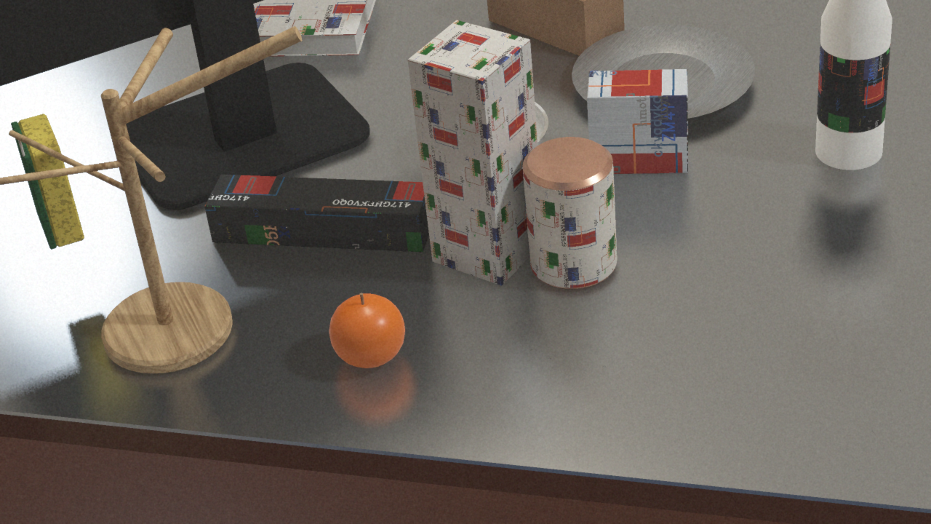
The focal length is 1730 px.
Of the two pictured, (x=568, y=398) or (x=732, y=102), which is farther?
(x=732, y=102)

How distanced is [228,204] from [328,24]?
342 millimetres

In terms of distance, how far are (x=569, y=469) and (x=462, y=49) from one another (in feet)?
1.140

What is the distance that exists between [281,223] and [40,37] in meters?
0.270

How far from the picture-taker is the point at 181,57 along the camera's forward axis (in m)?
1.822

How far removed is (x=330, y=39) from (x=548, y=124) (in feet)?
0.892

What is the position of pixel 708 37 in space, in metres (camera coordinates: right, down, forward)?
(0.244, -0.225, 1.738)

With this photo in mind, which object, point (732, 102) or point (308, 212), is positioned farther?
point (732, 102)

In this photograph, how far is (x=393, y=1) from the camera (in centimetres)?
187.8

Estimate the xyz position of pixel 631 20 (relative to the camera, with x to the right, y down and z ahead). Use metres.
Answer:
(0.173, -0.251, 1.802)

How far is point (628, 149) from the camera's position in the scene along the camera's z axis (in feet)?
5.143

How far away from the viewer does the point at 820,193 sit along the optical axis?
5.038ft

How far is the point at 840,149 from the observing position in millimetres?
1550

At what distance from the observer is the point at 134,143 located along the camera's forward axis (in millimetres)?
1679

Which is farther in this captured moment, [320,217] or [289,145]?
[289,145]

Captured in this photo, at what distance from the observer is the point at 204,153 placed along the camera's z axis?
165.4 cm

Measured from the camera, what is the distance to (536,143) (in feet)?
4.752

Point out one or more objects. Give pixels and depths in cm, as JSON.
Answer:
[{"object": "can", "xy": [570, 212], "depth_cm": 140.5}, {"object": "sponge", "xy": [52, 190], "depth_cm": 144.4}]
